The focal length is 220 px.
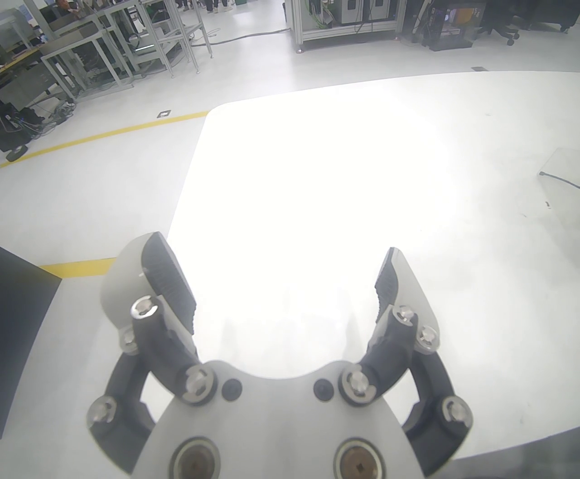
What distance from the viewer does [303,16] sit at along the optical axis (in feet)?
7.39

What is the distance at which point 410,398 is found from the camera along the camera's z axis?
159 mm

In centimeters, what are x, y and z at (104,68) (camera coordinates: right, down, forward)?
(-259.0, -249.1, 290.3)

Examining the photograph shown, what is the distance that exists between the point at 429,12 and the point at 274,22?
2.51 meters

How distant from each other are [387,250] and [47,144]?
3518 mm

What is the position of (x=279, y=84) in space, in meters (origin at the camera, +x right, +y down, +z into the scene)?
(-0.021, -1.515, 2.070)

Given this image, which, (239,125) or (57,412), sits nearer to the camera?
(239,125)

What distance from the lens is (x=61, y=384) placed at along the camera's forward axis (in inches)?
34.61

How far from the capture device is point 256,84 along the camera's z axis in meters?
2.15

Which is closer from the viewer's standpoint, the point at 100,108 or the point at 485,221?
the point at 485,221

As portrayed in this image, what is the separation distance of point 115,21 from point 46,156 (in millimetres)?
1887

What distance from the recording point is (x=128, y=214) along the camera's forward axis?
1378 mm

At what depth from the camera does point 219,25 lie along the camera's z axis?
3.79m

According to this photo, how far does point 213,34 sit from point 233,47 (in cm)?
110.5

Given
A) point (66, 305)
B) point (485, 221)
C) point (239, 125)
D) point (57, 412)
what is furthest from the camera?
point (66, 305)

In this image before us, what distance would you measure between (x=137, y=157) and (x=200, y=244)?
193.4cm

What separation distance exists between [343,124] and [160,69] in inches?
147.21

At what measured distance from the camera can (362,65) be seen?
6.759ft

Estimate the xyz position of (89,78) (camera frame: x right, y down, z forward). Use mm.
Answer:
(-2906, -2434, 2988)

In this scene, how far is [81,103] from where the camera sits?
2726 millimetres

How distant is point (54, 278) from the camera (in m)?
1.15

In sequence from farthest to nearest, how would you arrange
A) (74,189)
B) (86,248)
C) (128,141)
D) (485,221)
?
(128,141) > (74,189) > (86,248) > (485,221)

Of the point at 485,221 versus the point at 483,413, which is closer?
the point at 483,413
